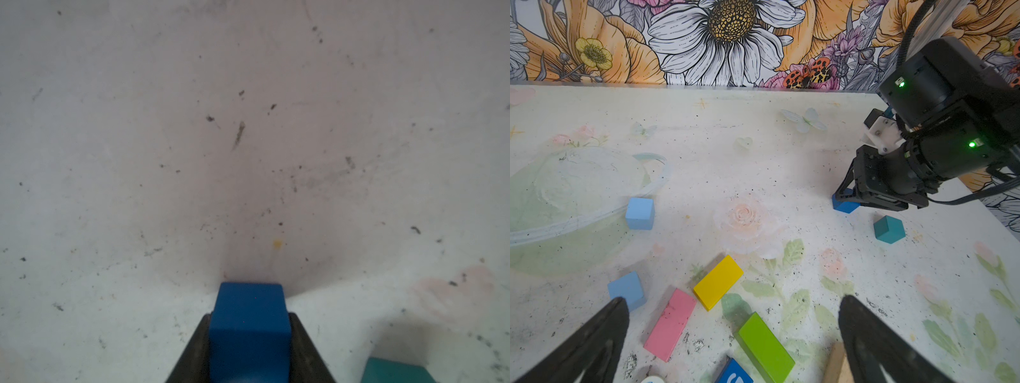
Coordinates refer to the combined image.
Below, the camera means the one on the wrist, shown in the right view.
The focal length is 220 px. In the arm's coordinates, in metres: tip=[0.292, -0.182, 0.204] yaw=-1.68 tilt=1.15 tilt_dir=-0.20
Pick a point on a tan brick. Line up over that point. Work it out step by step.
Tan brick: at (835, 365)
Where the gripper would land: (698, 348)
Error right in the image ≈ 0.153 m
Error up in the image ≈ -0.015 m
Image right, in the arm's axes = (cos(yaw), sin(yaw)) = (cos(-1.68), sin(-1.68)) = (-0.109, -0.994)
Image up, in the arm's axes = (-sin(yaw), cos(yaw)) = (0.994, -0.109)
Move = error right * image right + error up * image up = 0.153 * (-0.109, -0.994) + (-0.015) * (0.994, -0.109) = (-0.032, -0.150) m
Target = tip + move = (0.292, -0.182) + (-0.032, -0.150) = (0.260, -0.332) m
Distance to move = sqrt((-0.032)^2 + (-0.150)^2) = 0.153 m
Lined up before moving (within 0.02 m)? 0.153 >= 0.02, so no
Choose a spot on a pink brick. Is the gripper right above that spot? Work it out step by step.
Pink brick: at (671, 325)
Where the gripper would land: (698, 348)
Error right in the image ≈ -0.033 m
Error up in the image ≈ 0.018 m
Image right, in the arm's axes = (cos(yaw), sin(yaw)) = (cos(-1.68), sin(-1.68)) = (-0.109, -0.994)
Image up, in the arm's axes = (-sin(yaw), cos(yaw)) = (0.994, -0.109)
Move = error right * image right + error up * image up = -0.033 * (-0.109, -0.994) + 0.018 * (0.994, -0.109) = (0.021, 0.031) m
Target = tip + move = (0.292, -0.182) + (0.021, 0.031) = (0.313, -0.151) m
Distance to move = sqrt(0.021^2 + 0.031^2) = 0.037 m
Lined up (within 0.02 m)? 0.037 >= 0.02, so no
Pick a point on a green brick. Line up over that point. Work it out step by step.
Green brick: at (764, 346)
Where the gripper would land: (698, 348)
Error right in the image ≈ 0.067 m
Error up in the image ≈ -0.001 m
Image right, in the arm's axes = (cos(yaw), sin(yaw)) = (cos(-1.68), sin(-1.68)) = (-0.109, -0.994)
Image up, in the arm's axes = (-sin(yaw), cos(yaw)) = (0.994, -0.109)
Move = error right * image right + error up * image up = 0.067 * (-0.109, -0.994) + (-0.001) * (0.994, -0.109) = (-0.008, -0.066) m
Target = tip + move = (0.292, -0.182) + (-0.008, -0.066) = (0.284, -0.248) m
Distance to move = sqrt((-0.008)^2 + (-0.066)^2) = 0.066 m
Lined up before moving (within 0.02 m)? 0.066 >= 0.02, so no
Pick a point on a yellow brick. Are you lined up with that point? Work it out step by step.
Yellow brick: at (718, 282)
Where the gripper would land: (698, 348)
Error right in the image ≈ 0.016 m
Error up in the image ≈ 0.061 m
Image right, in the arm's axes = (cos(yaw), sin(yaw)) = (cos(-1.68), sin(-1.68)) = (-0.109, -0.994)
Image up, in the arm's axes = (-sin(yaw), cos(yaw)) = (0.994, -0.109)
Move = error right * image right + error up * image up = 0.016 * (-0.109, -0.994) + 0.061 * (0.994, -0.109) = (0.059, -0.023) m
Target = tip + move = (0.292, -0.182) + (0.059, -0.023) = (0.351, -0.205) m
Distance to move = sqrt(0.059^2 + (-0.023)^2) = 0.063 m
Lined up (within 0.02 m)? 0.063 >= 0.02, so no
